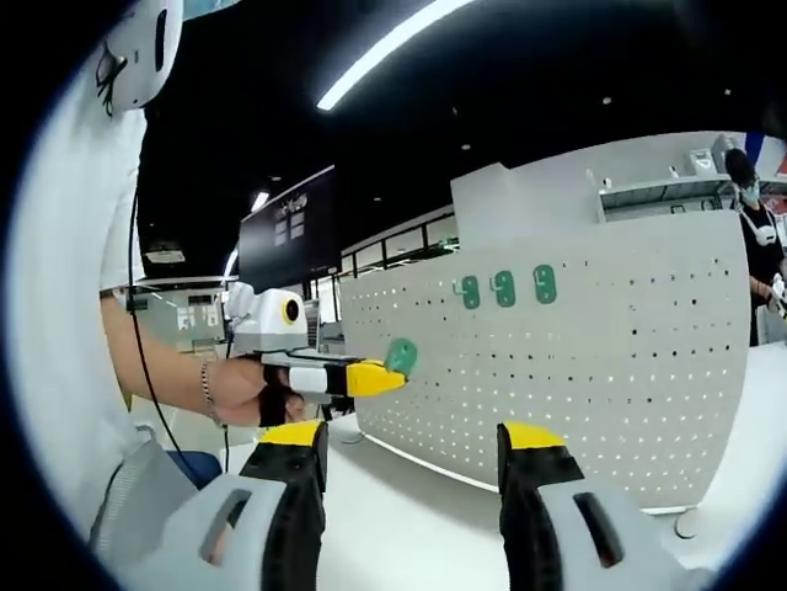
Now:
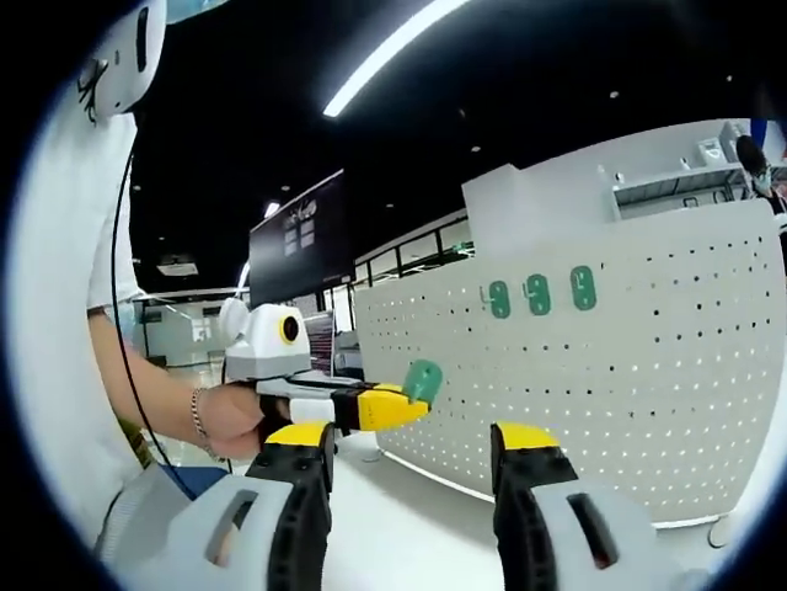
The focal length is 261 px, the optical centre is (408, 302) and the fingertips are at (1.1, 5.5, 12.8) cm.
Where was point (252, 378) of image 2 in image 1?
[258, 351]
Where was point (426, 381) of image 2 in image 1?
[404, 356]
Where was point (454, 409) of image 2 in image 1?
[429, 392]
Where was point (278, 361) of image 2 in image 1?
[280, 337]
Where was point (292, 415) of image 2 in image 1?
[290, 382]
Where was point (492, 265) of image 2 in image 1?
[475, 259]
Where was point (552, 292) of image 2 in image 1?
[518, 287]
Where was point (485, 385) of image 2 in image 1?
[458, 370]
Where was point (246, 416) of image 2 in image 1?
[250, 385]
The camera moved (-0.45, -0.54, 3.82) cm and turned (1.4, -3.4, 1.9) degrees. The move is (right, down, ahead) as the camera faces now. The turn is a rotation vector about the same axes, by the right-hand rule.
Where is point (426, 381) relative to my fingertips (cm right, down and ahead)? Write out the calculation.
Same point in image 1: (404, 356)
Lens distortion: too large to triangulate
Estimated depth ≈ 17.8 cm
Right of the camera = (x − centre x) × depth ÷ focal length = (426 − 408) × 17.8 ÷ 261 = 1.2 cm
Down from the camera = (y − centre y) × depth ÷ focal length = (381 − 302) × 17.8 ÷ 261 = 5.4 cm
Offset = (right, down, depth) − fingertips = (1.2, 5.4, 17.8) − (1.1, 5.5, 12.8) = (0.1, -0.1, 5.0) cm
Between the fingers? no
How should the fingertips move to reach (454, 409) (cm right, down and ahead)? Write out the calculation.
Same point in image 1: (429, 392)
Lens distortion: too large to triangulate
Estimated depth ≈ 36.3 cm
Right of the camera ≈ 6.8 cm
Down from the camera ≈ 15.9 cm
Offset = (right, down, depth) − fingertips = (6.8, 15.9, 36.3) − (1.1, 5.5, 12.8) = (5.7, 10.4, 23.5) cm
Between the fingers? no
